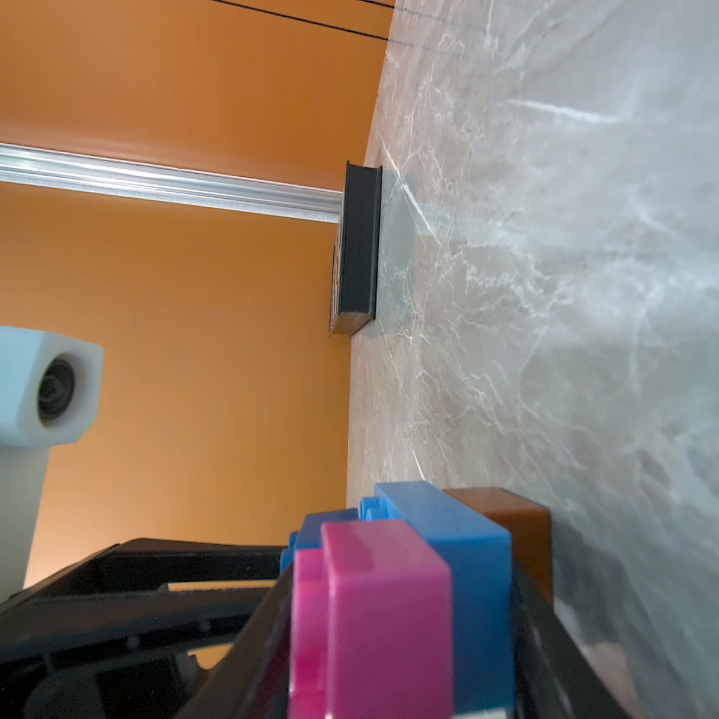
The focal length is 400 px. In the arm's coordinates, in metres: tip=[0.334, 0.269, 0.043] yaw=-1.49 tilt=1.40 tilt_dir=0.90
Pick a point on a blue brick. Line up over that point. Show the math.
Blue brick: at (467, 540)
Spot straight below the gripper: (551, 573)
Error right in the image ≈ 0.018 m (measured parallel to the ground, though from here the point appears left of the landing spot)
Error up in the image ≈ 0.011 m
Image right, in the arm's axes = (cos(yaw), sin(yaw)) = (cos(-1.49), sin(-1.49)) = (0.081, -0.997)
Image up, in the arm's axes = (-sin(yaw), cos(yaw)) = (0.997, 0.081)
Move = error right * image right + error up * image up = 0.018 * (0.081, -0.997) + 0.011 * (0.997, 0.081) = (0.012, -0.017) m
Target = tip + move = (0.334, 0.269) + (0.012, -0.017) = (0.346, 0.252) m
Distance to move = sqrt(0.012^2 + (-0.017)^2) = 0.021 m
Lined up to begin with (within 0.02 m)? 0.021 >= 0.02, so no
